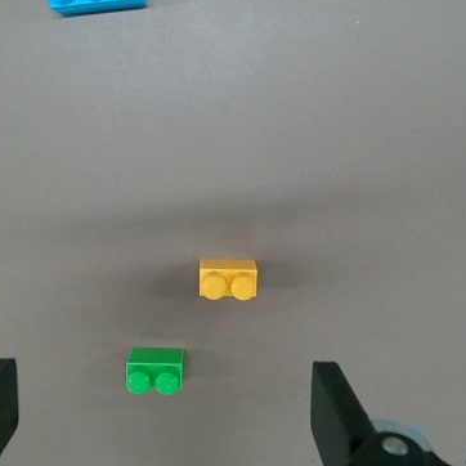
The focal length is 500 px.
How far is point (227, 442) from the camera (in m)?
0.61
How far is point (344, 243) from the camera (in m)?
0.57
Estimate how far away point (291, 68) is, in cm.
53.7
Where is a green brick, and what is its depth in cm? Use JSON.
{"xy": [155, 371], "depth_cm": 56.4}
